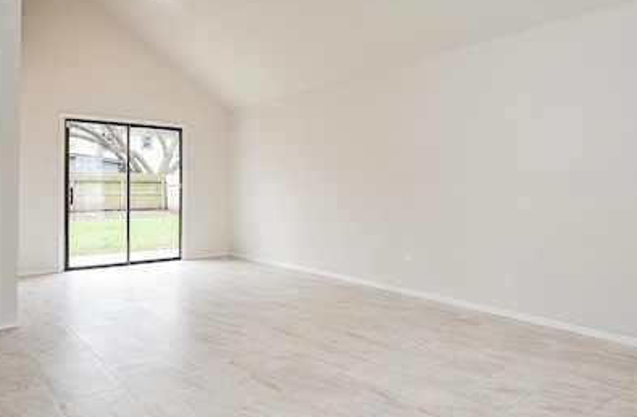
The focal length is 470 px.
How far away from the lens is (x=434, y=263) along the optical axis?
16.0 ft

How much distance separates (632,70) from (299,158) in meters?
4.47

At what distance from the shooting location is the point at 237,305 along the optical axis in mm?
4935

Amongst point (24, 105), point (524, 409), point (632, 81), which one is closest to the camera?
point (524, 409)

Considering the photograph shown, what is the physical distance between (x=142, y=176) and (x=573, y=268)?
6.32m

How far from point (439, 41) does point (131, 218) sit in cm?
531

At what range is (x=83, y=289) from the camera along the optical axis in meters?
5.85

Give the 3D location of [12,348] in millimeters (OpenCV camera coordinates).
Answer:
(-2158, 1005, 3774)

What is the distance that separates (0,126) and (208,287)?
8.59 feet

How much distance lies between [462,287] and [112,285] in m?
4.09

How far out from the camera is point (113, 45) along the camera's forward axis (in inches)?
288

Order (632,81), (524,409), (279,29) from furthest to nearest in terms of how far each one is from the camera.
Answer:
(279,29), (632,81), (524,409)

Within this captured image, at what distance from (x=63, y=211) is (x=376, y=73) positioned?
15.3ft

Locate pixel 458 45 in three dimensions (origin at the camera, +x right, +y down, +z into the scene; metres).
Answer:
(1.41, -1.63, 4.50)

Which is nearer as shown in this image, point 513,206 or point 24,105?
point 513,206

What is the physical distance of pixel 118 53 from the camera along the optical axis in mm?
7358

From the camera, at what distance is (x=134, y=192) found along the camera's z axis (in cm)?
759

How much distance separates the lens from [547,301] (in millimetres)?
3846

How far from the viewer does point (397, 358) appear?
129 inches

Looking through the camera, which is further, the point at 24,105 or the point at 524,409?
the point at 24,105

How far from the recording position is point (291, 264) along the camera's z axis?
7.06 meters

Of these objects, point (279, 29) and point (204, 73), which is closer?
point (279, 29)

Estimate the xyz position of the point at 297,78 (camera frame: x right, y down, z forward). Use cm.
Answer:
(-25, -177, 645)
